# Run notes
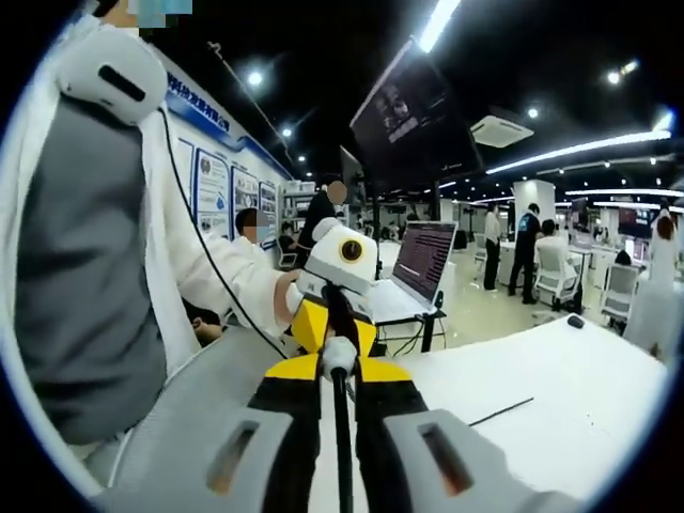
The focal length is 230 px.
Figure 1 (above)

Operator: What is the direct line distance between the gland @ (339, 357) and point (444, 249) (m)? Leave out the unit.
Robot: 0.53
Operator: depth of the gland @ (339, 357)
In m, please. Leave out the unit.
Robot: 0.12
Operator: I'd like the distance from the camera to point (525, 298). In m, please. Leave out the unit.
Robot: 2.56
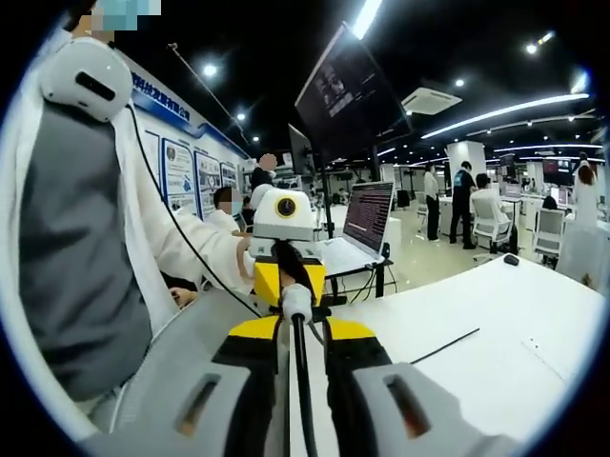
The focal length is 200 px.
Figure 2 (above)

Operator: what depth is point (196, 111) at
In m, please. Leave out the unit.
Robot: 2.44
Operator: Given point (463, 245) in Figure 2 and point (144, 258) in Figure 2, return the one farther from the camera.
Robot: point (463, 245) in Figure 2
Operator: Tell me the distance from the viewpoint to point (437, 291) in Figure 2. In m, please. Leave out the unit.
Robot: 0.58
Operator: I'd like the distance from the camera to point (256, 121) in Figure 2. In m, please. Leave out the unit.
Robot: 3.77
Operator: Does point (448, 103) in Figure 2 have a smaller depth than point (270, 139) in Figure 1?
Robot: yes
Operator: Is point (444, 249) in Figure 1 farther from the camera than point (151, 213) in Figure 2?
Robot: yes
